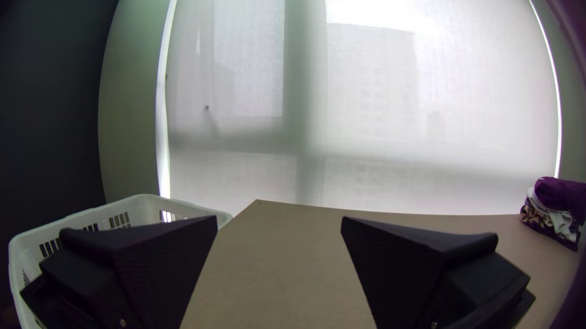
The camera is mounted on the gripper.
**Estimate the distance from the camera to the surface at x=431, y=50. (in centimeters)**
44.4

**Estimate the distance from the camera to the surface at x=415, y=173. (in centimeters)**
53.8

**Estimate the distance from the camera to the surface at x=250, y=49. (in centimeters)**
58.4

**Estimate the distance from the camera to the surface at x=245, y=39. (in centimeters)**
58.0

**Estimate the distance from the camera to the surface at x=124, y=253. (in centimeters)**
4.2

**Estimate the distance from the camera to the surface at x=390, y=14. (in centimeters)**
45.1

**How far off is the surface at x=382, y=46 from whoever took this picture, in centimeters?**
48.9

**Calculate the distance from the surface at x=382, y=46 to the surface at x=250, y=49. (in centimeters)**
40.6

